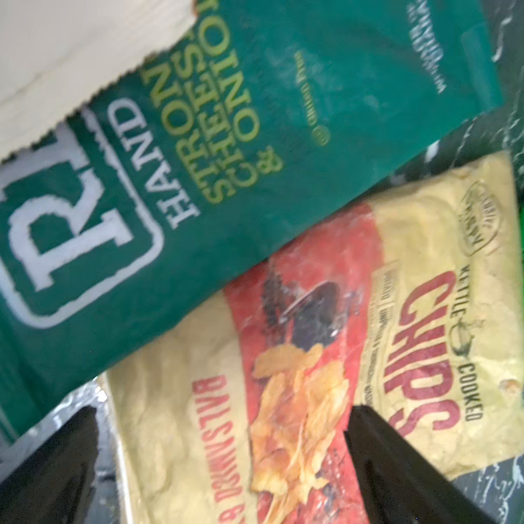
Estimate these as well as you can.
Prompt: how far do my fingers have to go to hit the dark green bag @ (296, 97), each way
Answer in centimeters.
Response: 2.9 cm to the right, 8.8 cm up and 7.8 cm forward.

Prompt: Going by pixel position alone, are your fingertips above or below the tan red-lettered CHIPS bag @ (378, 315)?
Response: Below.

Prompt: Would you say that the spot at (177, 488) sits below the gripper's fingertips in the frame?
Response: Yes.

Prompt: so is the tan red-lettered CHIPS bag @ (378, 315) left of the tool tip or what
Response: No.

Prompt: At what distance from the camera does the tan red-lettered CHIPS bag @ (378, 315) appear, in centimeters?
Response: Approximately 15.7 cm.

